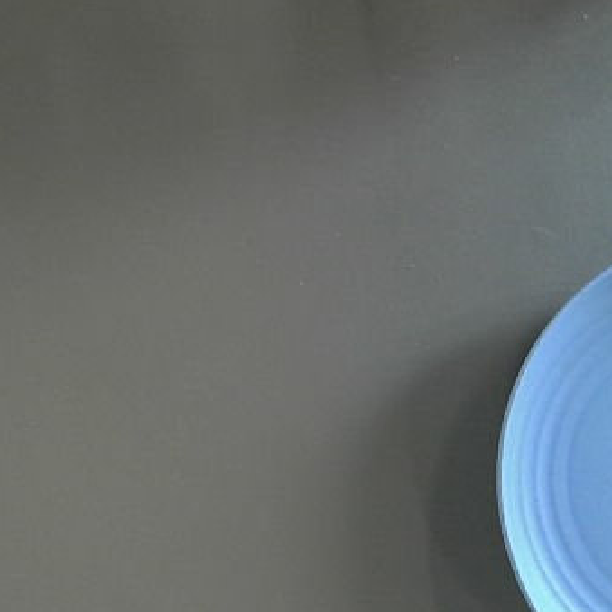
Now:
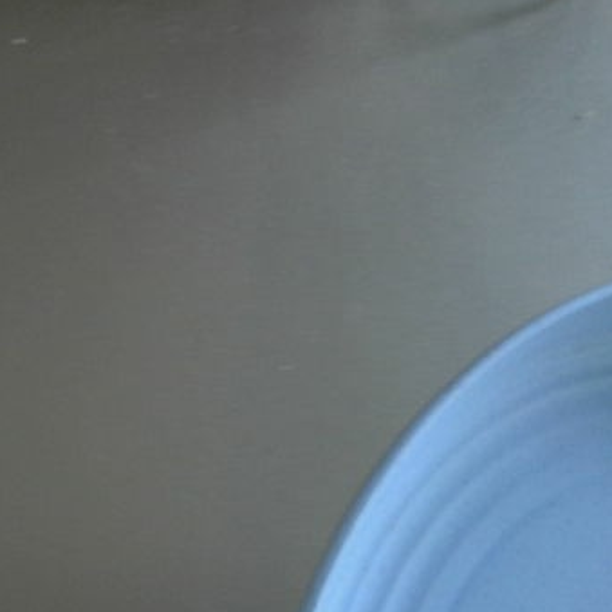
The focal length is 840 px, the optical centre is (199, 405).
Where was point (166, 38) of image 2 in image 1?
[592, 45]
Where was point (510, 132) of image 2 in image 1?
out of view
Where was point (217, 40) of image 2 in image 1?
out of view
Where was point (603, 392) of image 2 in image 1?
out of view
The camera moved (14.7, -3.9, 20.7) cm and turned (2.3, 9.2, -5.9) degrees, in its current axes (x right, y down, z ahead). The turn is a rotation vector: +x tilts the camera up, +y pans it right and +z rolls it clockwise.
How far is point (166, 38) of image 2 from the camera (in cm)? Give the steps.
In image 1: (592, 45)
Lens distortion: small
Corrected for the turn = (592, 45) rotated by (-2.3, -9.2, 5.9) degrees = (463, 137)
Parallax in x = 463 − 166 = 297 px
Pixels from centre = 463 − 199 = 264 px
Depth = (focal length × move right − pixels from centre × move ahead) / parallax = (840 × 14.7 − 264 × 20.7) / 297 = (12348 − 5464.8) / 297 = 6883.2 / 297 = 23.2 cm
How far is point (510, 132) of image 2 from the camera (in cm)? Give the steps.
In image 1: out of view, so can't triangulate
Estimated depth ≈ 25.3 cm
